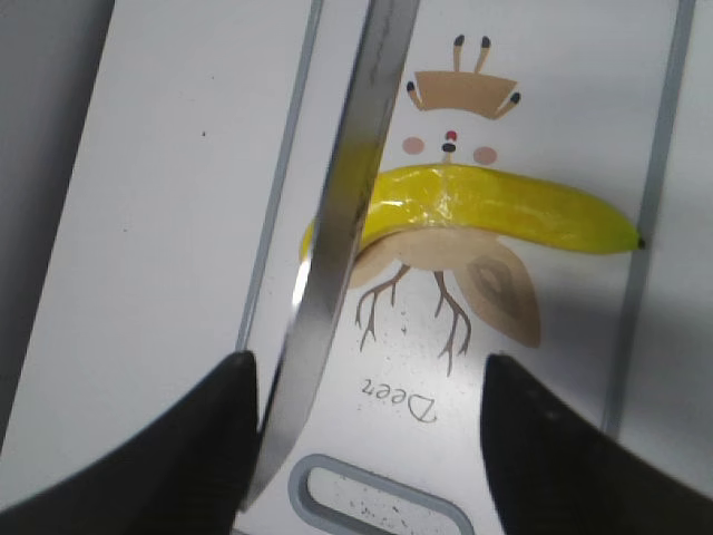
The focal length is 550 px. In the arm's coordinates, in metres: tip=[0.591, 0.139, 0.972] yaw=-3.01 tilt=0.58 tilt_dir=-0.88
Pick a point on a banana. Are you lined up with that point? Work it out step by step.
Banana: at (546, 212)
Spot straight below the gripper: (477, 354)
Offset right in the picture: about 0.037 m
Offset up in the picture: about 0.073 m
Picture right, in the arm's axes = (cos(yaw), sin(yaw)) = (cos(-3.01), sin(-3.01)) = (-0.991, -0.131)
Picture up, in the arm's axes = (-sin(yaw), cos(yaw)) = (0.131, -0.991)
Move = offset right * picture right + offset up * picture up = 0.037 * (-0.991, -0.131) + 0.073 * (0.131, -0.991) = (-0.027, -0.077) m
Target = tip + move = (0.591, 0.139) + (-0.027, -0.077) = (0.564, 0.062) m
Distance to move = sqrt((-0.027)^2 + (-0.077)^2) = 0.082 m
Lined up (within 0.02 m)? 0.082 >= 0.02, so no
